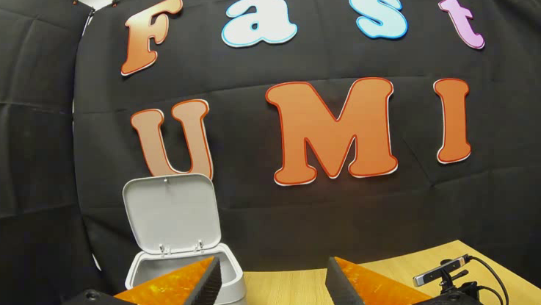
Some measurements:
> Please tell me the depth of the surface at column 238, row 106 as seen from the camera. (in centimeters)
71.0 cm.
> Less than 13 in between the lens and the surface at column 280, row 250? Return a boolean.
False
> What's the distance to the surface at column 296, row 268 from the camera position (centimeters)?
77.6 cm.
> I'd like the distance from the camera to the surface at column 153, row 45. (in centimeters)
74.6 cm.
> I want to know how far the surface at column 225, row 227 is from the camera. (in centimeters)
76.8 cm.
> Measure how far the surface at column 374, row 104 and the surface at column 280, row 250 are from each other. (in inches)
24.9 in.
